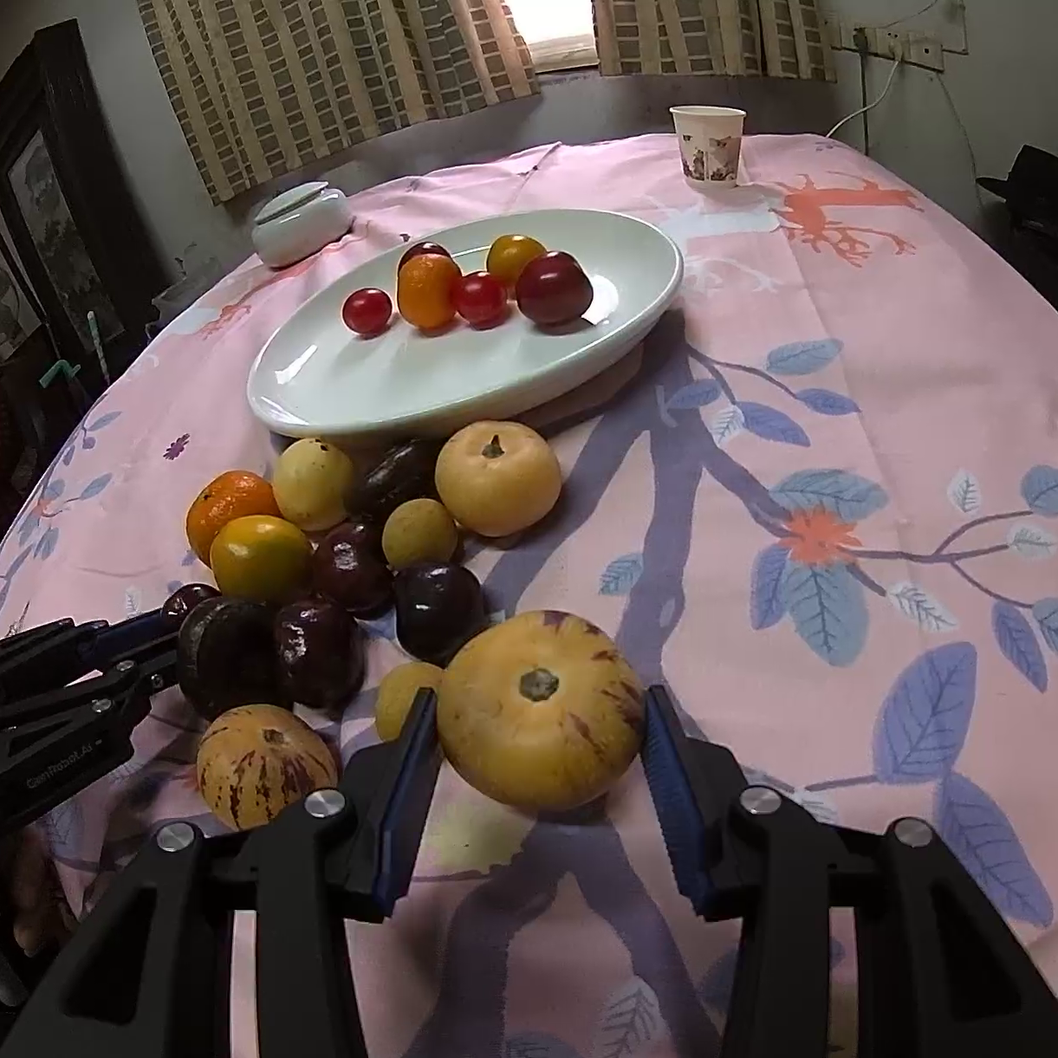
the big yellow fruit at [540, 702] grasp width: 44 mm
nearest to cam (the paper cup|the small yellow fruit at [400, 686]): The small yellow fruit
the white oval plate z-depth: 290 mm
